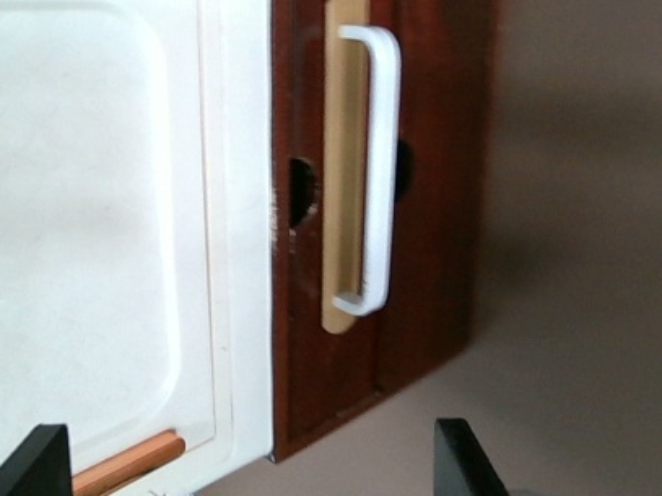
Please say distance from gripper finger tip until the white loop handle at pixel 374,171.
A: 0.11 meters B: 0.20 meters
B
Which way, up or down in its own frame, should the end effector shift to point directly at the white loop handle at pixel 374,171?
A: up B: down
A
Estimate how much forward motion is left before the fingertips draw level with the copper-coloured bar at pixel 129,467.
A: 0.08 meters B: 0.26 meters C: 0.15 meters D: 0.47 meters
C
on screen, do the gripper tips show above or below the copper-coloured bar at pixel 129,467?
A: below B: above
B
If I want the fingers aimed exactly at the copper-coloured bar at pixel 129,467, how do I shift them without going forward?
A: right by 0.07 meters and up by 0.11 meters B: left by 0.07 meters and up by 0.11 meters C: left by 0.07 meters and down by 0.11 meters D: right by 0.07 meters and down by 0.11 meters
C
